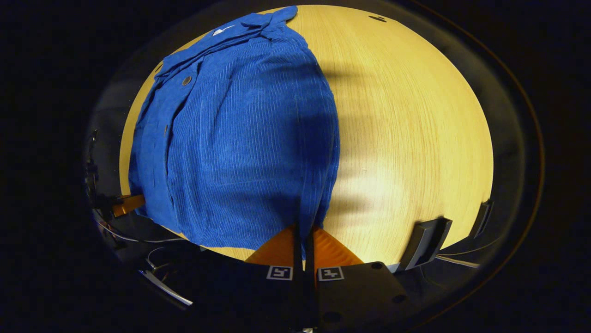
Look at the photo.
(1) How much deeper does the surface at (202, 84) sit in the image than the surface at (389, 216) in centimetres? Number only.
Solution: 2.0
(2) Calculate the distance from the table near (415, 138) to the surface at (389, 216). Use centimetres. Number only.
Solution: 9.9
(3) How far does the table near (415, 138) lie from the point of view of this shot in centimetres? Number only.
Solution: 11.7
(4) I'd like to know which is nearer the camera: the surface at (396, 204) or the surface at (235, 221).
Solution: surface at (396, 204)
(5) distance from camera to the surface at (327, 270) in centimetres? Number only.
Solution: 6.3
(6) i need the depth for the surface at (216, 191)
Use centimetres. Number only.
Solution: 14.8
(7) How far is the surface at (262, 102) from where the picture was taken in centimetres? Number only.
Solution: 13.3
(8) Any idea how far the surface at (396, 204) is from the surface at (216, 191) in centimetres? Number only.
Solution: 19.7
